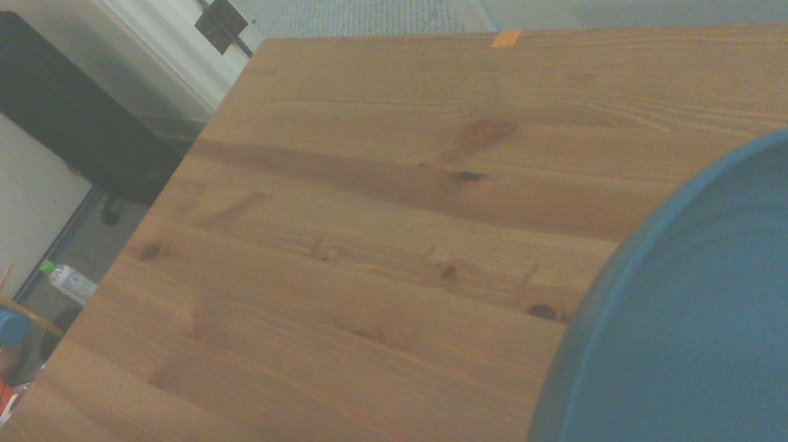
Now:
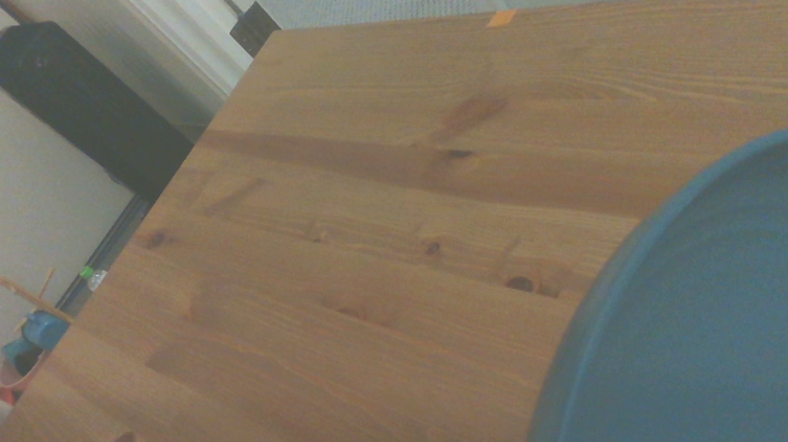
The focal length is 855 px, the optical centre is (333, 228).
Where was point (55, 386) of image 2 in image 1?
[51, 402]
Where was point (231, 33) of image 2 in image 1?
[196, 25]
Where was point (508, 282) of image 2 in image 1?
[529, 310]
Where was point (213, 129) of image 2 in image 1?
[205, 138]
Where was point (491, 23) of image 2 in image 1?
[495, 43]
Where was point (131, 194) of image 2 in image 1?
[89, 185]
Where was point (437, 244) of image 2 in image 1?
[452, 268]
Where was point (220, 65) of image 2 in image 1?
[185, 58]
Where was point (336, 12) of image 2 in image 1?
[299, 3]
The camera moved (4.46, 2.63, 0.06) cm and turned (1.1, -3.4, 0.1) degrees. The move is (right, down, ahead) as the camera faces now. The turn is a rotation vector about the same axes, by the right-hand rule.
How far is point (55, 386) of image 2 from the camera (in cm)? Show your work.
In image 1: (51, 402)
Lens distortion: small
With the camera's turn undone = (51, 402) rotated by (-1.1, 3.4, -0.1) degrees = (106, 416)
Shift in x = 106 − 55 = 51 px
Pixels from centre = 106 − 333 = -227 px
Depth = (focal length × move right − pixels from centre × move ahead) / shift = (855 × 4.46 − (-227) × 0.06) / 51 = (3813.3 − (-13.62)) / 51 = 3826.92 / 51 = 75.0 cm
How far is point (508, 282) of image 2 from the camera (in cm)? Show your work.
In image 1: (529, 310)
Lens distortion: small
With the camera's turn undone = (529, 310) rotated by (-1.1, 3.4, -0.1) degrees = (584, 328)
Shift in x = 584 − 508 = 76 px
Pixels from centre = 584 − 333 = 251 px
Depth = (focal length × move right − pixels from centre × move ahead) / shift = (855 × 4.46 − 251 × 0.06) / 76 = (3813.3 − 15.06) / 76 = 3798.24 / 76 = 50.0 cm
